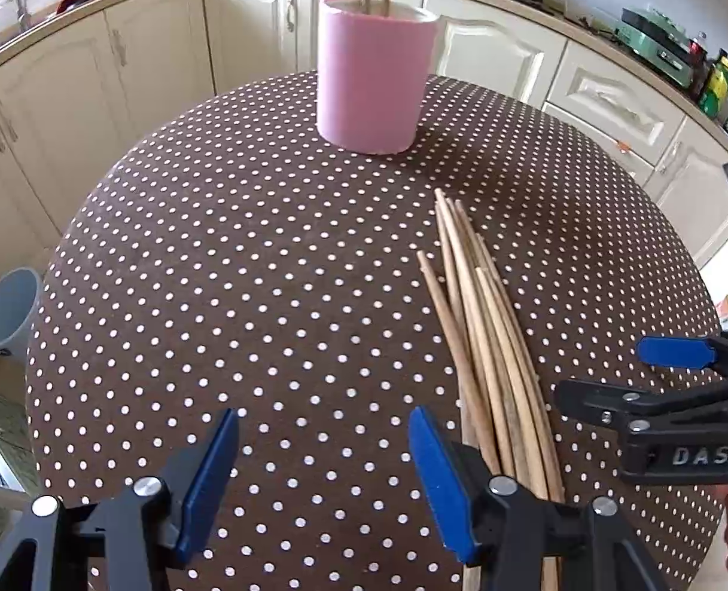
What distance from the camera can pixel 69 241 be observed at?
7.90 inches

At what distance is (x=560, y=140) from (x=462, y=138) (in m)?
0.14

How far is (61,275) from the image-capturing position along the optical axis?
184 mm

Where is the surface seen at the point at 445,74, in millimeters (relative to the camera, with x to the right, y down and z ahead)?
(269, -682, 977)

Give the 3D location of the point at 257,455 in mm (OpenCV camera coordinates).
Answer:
(-46, 71, 148)

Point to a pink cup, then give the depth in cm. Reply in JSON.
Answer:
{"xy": [375, 80], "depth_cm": 22.0}

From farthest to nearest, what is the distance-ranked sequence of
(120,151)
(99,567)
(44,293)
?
(120,151) > (44,293) > (99,567)

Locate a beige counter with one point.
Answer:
[62,20]

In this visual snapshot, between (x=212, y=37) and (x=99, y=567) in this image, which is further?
(x=212, y=37)

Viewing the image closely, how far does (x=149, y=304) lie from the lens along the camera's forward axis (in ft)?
0.60

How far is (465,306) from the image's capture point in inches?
7.87

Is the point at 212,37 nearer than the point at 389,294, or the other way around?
the point at 389,294

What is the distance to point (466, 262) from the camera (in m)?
0.21

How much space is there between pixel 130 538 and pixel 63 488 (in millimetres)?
132

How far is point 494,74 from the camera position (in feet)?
2.99

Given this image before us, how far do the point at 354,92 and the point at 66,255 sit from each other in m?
0.23

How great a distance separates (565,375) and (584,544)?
14.8cm

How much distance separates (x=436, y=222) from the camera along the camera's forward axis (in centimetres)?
24.2

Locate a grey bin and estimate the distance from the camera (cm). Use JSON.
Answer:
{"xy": [8, 315], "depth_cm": 69.1}

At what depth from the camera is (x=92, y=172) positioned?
3.064 feet
